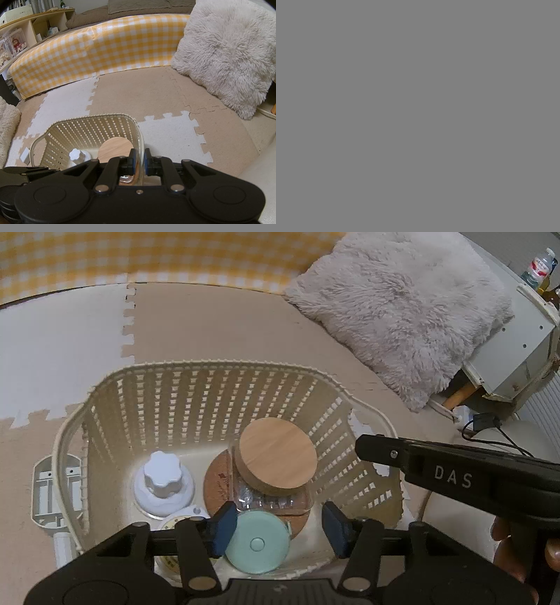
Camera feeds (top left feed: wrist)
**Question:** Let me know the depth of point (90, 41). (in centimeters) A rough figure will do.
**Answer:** 38

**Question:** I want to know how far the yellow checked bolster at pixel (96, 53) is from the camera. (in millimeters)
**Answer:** 430

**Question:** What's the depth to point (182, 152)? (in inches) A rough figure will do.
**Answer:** 10

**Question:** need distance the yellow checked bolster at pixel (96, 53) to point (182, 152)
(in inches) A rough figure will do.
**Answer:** 18

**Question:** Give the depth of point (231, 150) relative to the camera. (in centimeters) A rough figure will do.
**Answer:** 23

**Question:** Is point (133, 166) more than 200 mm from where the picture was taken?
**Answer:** No.

